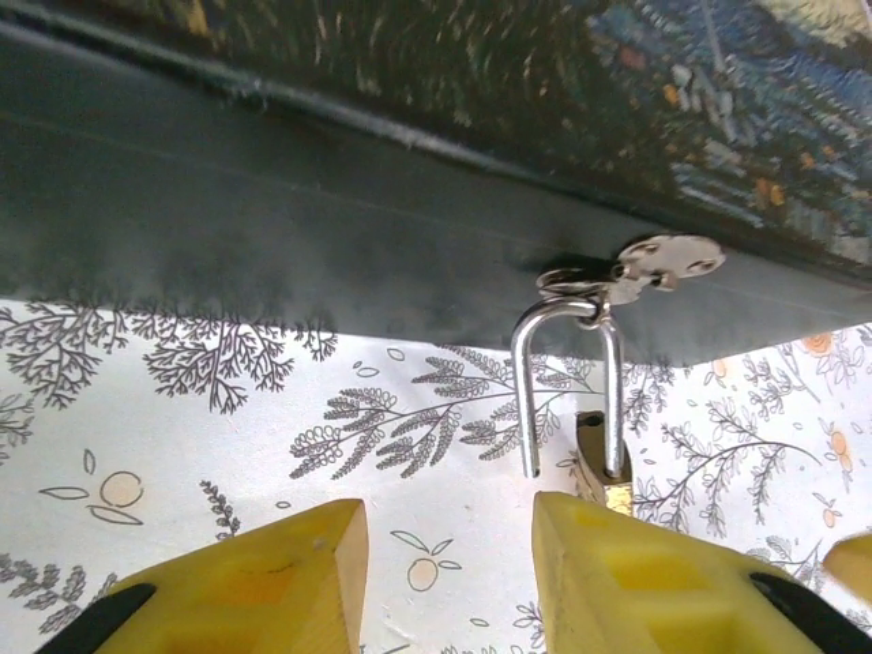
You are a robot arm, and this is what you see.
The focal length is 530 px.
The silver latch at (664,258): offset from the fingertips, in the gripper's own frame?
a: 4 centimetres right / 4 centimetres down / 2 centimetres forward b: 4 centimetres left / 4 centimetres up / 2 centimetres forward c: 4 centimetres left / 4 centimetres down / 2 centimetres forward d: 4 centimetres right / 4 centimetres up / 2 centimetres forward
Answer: d
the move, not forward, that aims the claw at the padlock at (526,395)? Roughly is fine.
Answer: 2 centimetres right / 0 centimetres up
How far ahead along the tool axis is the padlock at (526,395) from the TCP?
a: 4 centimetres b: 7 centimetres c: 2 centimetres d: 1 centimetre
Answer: a
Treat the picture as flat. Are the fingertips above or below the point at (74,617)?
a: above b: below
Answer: a
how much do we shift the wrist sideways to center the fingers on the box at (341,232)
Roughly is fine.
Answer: 2 centimetres left
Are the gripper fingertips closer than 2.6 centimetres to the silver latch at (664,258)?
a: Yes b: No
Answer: b
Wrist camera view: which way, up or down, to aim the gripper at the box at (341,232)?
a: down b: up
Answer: b
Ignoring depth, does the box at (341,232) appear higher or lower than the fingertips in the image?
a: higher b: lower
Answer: a
